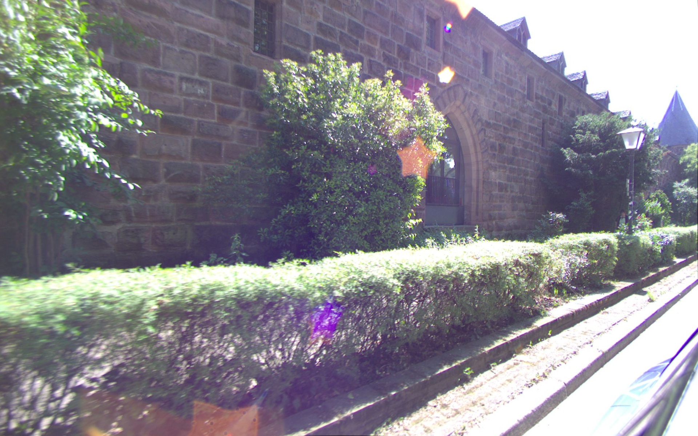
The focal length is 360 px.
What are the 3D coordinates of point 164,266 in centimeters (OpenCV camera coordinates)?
(-341, 96, 682)

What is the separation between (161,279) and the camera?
6753 millimetres

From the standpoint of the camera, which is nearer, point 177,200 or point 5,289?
point 5,289

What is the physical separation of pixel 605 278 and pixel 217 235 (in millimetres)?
7793

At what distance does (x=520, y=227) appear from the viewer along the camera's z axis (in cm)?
1698

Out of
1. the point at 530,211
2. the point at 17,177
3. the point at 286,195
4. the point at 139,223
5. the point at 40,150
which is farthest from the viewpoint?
the point at 530,211

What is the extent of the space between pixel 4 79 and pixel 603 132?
74.5ft

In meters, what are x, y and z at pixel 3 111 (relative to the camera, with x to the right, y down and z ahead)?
(-3.67, -1.06, 3.88)

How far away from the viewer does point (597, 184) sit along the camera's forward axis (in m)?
18.9

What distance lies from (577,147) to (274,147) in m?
19.0

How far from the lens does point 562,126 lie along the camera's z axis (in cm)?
2038

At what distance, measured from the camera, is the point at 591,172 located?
55.0 ft

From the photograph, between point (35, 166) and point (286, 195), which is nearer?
point (35, 166)

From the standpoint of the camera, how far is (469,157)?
14.7 meters

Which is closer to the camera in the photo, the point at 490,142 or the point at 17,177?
the point at 17,177

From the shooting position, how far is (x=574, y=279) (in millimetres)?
6294

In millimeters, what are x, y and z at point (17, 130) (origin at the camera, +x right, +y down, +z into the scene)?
(-3656, -895, 4041)

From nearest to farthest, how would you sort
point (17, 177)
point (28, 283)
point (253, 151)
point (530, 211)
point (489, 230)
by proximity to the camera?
1. point (17, 177)
2. point (28, 283)
3. point (253, 151)
4. point (489, 230)
5. point (530, 211)

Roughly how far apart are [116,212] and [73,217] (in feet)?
5.13

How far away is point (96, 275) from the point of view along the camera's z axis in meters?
6.08

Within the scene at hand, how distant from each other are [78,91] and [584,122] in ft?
73.9

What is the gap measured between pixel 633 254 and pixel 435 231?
5011 mm

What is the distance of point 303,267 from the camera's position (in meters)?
7.66
